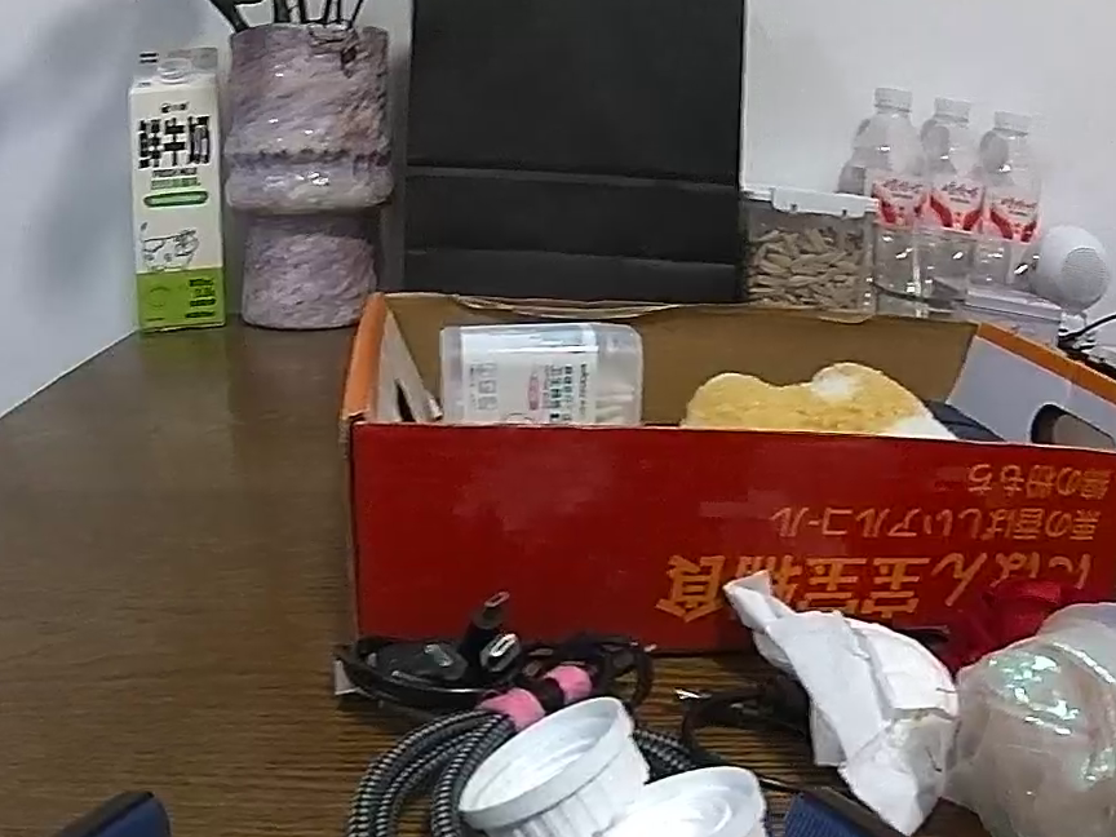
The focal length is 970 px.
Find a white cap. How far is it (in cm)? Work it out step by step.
Pixel: (553, 788)
Opposite edges: (469, 825), (636, 746)
Size in pixels = √((636 − 469)² + (825 − 746)²) = 185 px
Real size ≈ 3.8 cm
Distance = focal length × real size ÷ size in pixels = 970 × 3.8 ÷ 185 = 19.9 cm
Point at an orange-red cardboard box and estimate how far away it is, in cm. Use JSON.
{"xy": [1106, 491], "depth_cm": 26.9}
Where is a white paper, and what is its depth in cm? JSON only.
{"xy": [884, 700], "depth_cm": 22.3}
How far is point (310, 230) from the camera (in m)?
0.709
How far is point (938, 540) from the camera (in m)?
0.272
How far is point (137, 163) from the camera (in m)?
0.691
